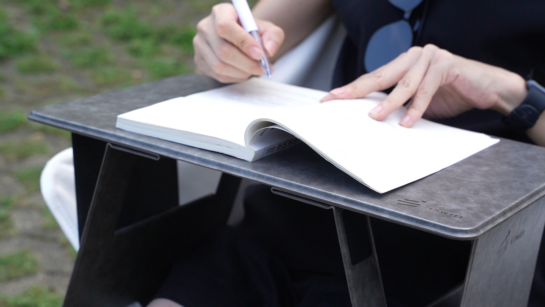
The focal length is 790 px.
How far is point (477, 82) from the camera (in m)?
0.588
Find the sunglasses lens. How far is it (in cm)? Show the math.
Position in the image: (387, 44)
Edges: (365, 65), (410, 24)
Size in pixels = sqrt((410 - 365)^2 + (65 - 24)^2) = 61 px
Actual size: about 5.1 cm
Depth = focal length * actual size / size in pixels = 790 * 5.1 / 61 = 66.0 cm
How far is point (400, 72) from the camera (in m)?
0.581
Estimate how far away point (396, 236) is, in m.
0.581
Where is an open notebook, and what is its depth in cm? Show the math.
Position in the image: (312, 124)
Edges: (119, 116), (497, 141)
Size in pixels = sqrt((497 - 119)^2 + (141 - 116)^2) = 379 px
Actual size: about 24.8 cm
Depth = focal length * actual size / size in pixels = 790 * 24.8 / 379 = 51.7 cm
